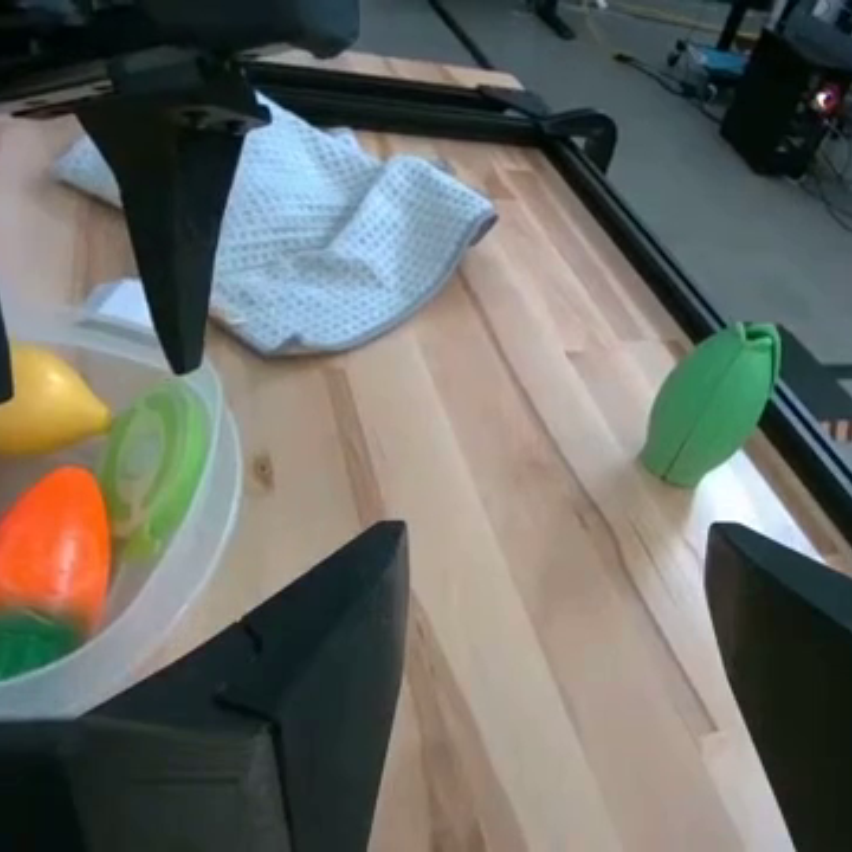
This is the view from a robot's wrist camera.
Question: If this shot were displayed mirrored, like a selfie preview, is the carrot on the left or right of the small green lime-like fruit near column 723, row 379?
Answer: Right

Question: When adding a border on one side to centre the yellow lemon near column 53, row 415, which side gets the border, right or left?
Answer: Left

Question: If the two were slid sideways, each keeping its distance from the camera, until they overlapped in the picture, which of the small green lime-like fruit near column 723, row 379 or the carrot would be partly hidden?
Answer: The small green lime-like fruit

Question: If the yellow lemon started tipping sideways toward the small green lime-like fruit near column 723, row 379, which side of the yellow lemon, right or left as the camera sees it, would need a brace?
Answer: Right

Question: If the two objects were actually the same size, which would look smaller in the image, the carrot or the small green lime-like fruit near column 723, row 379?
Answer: The small green lime-like fruit

